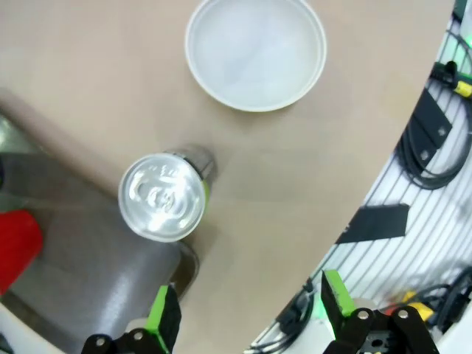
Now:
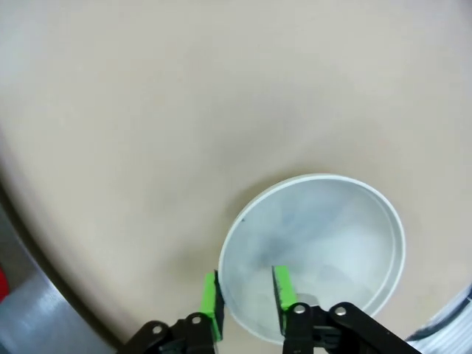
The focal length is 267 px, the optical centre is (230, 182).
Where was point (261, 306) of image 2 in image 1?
[216, 86]
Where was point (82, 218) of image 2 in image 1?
[84, 99]
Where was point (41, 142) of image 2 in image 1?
[46, 69]
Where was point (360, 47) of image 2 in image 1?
out of view
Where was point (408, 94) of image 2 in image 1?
out of view
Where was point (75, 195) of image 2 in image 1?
[76, 87]
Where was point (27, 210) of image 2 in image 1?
[43, 119]
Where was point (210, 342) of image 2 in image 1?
on the gripper
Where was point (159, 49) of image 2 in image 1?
out of view
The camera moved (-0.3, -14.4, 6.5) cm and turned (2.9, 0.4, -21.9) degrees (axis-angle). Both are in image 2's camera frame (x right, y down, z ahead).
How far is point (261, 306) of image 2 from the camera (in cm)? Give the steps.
Match in image 1: (216, 86)
Lens distortion: too large to triangulate
Depth by eye ≈ 15.1 cm
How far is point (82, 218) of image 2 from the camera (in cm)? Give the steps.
Match in image 1: (84, 99)
Lens distortion: too large to triangulate
Depth by eye ≈ 16.6 cm
